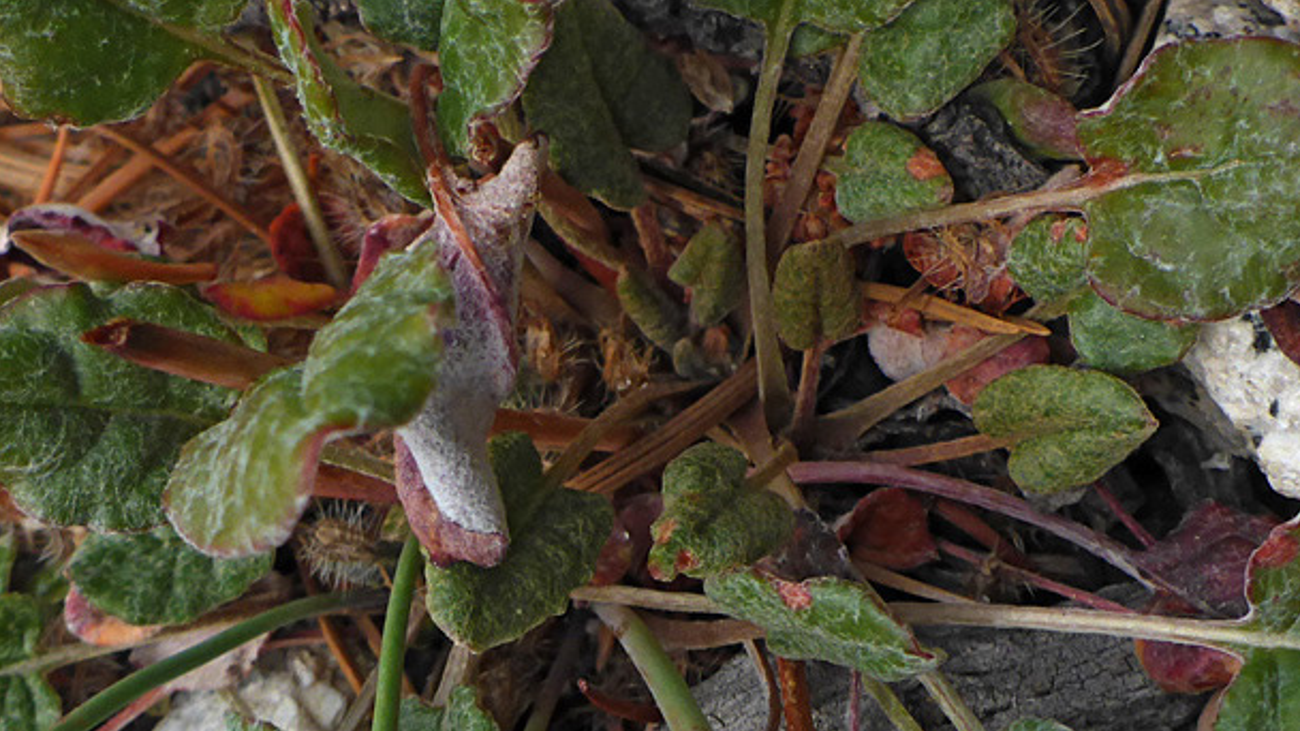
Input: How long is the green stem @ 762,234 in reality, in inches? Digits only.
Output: 1.1
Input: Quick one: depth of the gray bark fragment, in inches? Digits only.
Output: 4.4
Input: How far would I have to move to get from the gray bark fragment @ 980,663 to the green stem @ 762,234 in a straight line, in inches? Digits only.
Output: 1.3
